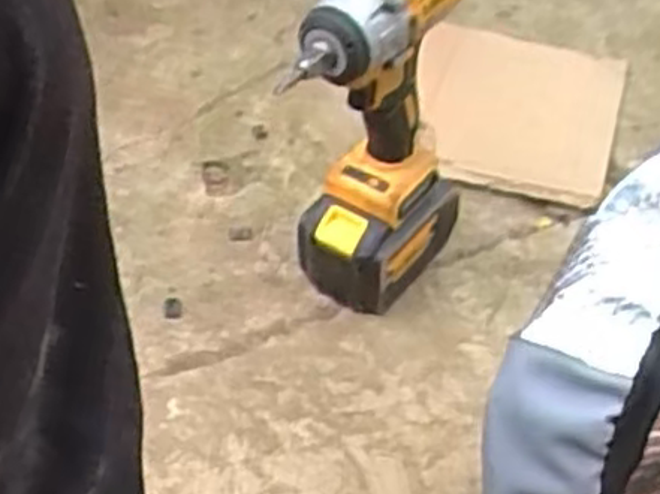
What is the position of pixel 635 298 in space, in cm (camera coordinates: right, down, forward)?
(13.4, 2.3, 44.1)

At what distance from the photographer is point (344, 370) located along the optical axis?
0.717 meters

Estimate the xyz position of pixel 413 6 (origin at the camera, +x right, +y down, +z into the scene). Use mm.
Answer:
(50, -144, 596)

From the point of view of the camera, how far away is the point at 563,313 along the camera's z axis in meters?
0.431

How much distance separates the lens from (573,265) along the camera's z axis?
44.6cm

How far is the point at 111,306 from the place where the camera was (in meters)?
0.338

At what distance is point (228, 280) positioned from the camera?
0.779 m

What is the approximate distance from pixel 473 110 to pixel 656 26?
27.2cm

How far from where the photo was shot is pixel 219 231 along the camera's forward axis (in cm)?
81.5

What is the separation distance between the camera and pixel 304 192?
2.793ft

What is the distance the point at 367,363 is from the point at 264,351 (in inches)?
3.00

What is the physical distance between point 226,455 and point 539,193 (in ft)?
1.149

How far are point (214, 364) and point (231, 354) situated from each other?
15 mm

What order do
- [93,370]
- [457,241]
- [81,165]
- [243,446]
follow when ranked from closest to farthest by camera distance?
[81,165], [93,370], [243,446], [457,241]

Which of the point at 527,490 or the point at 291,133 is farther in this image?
the point at 291,133

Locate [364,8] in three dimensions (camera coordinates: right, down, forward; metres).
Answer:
(0.020, -0.143, 0.594)

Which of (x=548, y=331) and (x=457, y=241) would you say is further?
(x=457, y=241)

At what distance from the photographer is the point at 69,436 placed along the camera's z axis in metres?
0.344

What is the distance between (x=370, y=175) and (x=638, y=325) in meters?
0.312

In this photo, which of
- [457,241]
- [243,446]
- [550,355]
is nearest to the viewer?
[550,355]

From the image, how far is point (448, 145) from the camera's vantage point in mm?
914

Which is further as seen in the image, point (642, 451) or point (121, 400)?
point (642, 451)

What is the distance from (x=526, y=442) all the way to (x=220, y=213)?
17.90 inches
